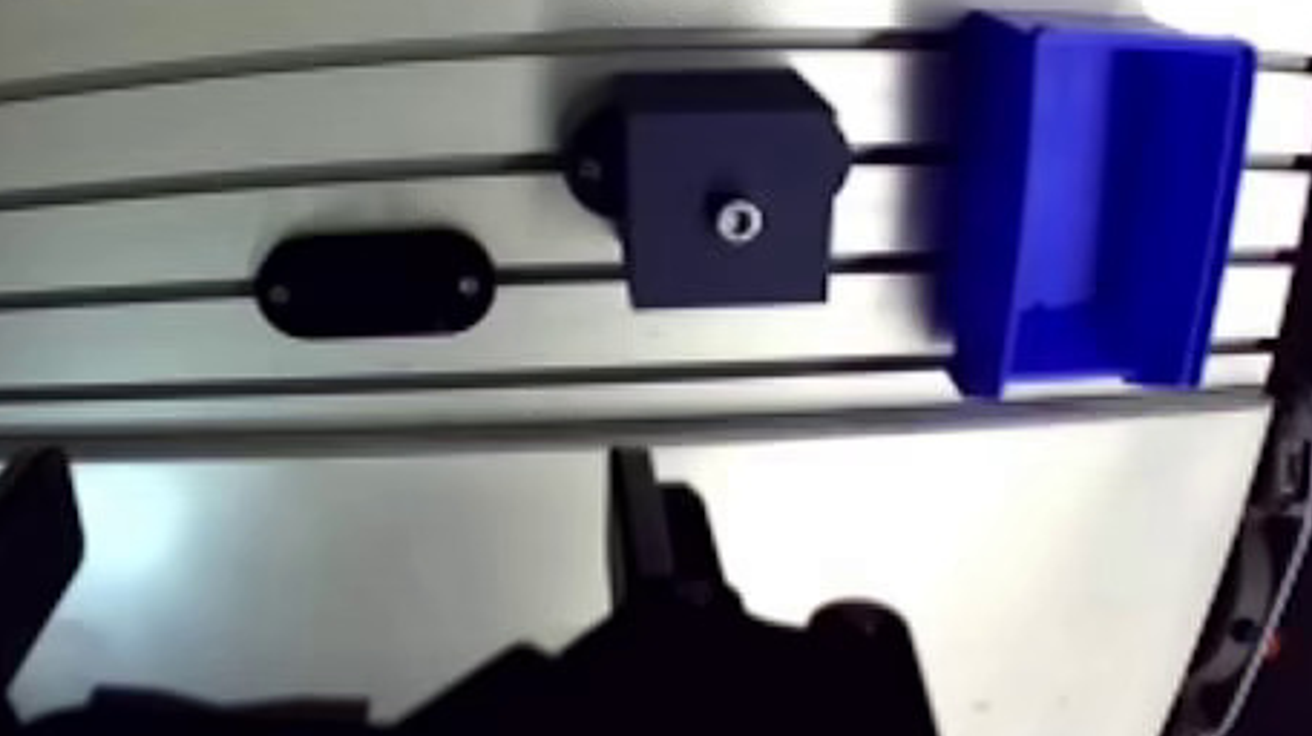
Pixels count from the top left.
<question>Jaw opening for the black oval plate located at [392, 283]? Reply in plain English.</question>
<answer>Around 4.2 cm, I'd say.</answer>
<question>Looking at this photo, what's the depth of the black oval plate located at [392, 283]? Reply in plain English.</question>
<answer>About 45.9 cm.</answer>
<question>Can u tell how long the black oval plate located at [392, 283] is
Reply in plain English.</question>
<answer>Somewhere around 10.1 cm.</answer>
